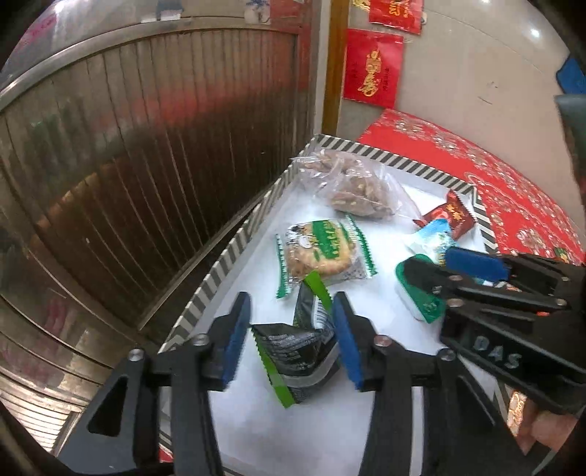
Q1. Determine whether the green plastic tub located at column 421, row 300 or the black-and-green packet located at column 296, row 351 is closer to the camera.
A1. the black-and-green packet

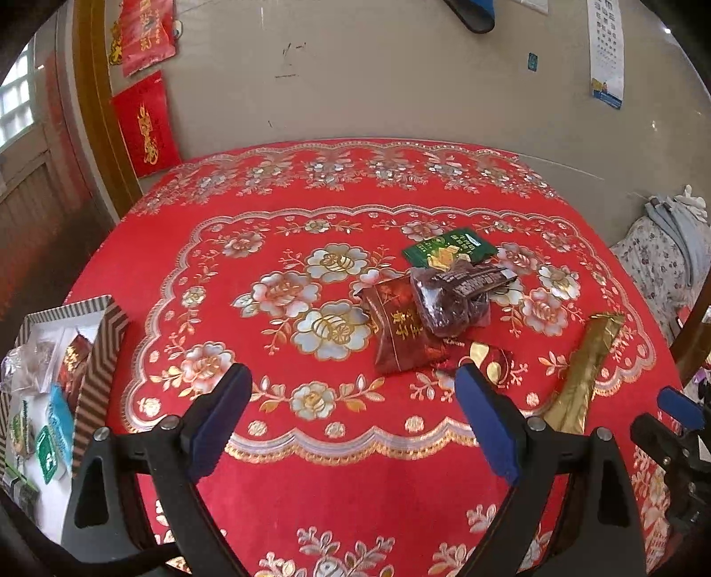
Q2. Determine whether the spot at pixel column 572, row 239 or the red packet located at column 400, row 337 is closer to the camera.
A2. the red packet located at column 400, row 337

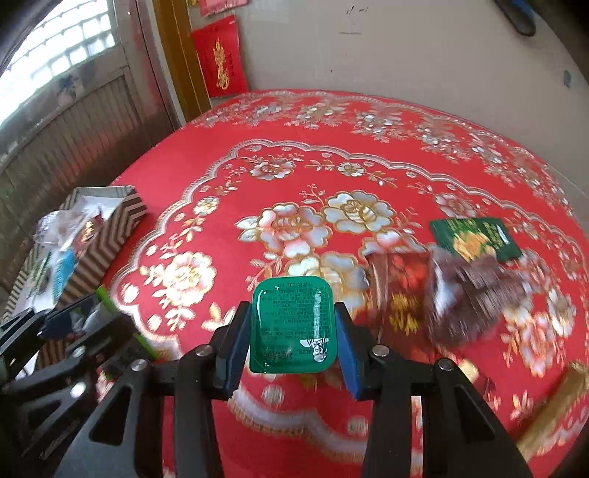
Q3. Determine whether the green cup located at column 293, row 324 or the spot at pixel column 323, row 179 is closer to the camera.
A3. the green cup located at column 293, row 324

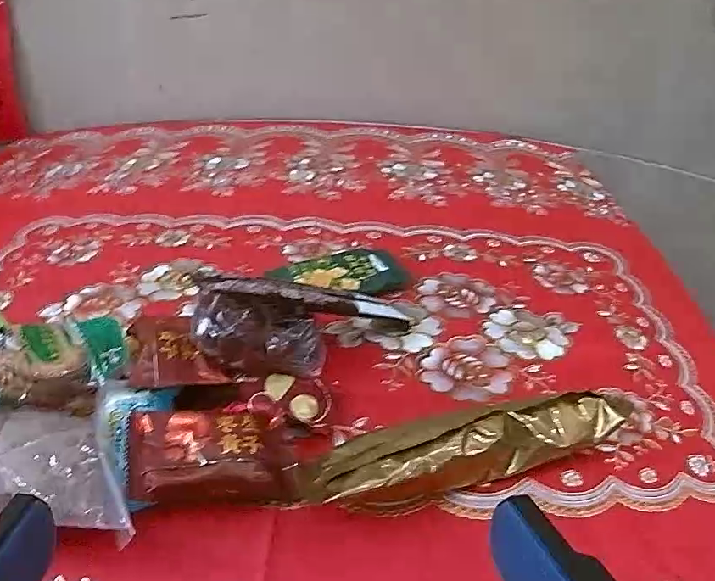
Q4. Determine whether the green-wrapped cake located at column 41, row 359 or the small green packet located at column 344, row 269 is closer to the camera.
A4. the green-wrapped cake

